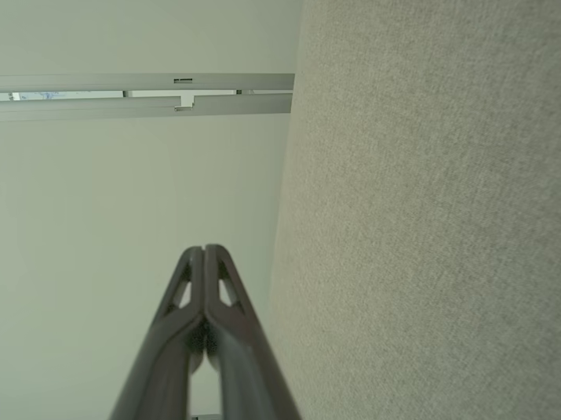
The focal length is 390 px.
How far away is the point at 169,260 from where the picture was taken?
873mm

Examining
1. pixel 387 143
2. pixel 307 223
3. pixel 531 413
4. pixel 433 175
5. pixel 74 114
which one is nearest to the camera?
pixel 531 413

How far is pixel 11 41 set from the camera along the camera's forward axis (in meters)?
0.59

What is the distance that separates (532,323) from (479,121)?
8.6cm

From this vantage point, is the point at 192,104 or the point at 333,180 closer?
the point at 333,180

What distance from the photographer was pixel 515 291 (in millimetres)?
179

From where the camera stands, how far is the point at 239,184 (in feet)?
2.74

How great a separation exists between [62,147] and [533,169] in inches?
29.10

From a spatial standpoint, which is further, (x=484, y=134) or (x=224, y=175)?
(x=224, y=175)

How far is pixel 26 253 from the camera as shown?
75.8 cm

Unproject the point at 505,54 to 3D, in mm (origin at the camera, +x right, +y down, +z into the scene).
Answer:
(88, -62, 178)

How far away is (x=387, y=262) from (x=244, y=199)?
0.62 m

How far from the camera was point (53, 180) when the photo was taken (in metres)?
0.71

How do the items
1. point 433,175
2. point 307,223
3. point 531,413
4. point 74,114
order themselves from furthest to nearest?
point 74,114 → point 307,223 → point 433,175 → point 531,413

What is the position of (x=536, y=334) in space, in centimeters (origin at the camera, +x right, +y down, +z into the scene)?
(9.8, 4.9, 17.2)

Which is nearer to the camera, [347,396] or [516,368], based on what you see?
[516,368]

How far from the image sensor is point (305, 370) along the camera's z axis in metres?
0.41

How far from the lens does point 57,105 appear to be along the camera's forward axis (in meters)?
0.65

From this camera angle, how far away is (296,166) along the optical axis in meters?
0.43

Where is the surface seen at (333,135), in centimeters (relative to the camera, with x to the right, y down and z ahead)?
(4.0, -6.0, 33.1)

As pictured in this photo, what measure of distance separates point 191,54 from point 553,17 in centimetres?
63.7

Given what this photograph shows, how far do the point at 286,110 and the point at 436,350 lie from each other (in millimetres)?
636

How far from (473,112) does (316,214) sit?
0.617ft
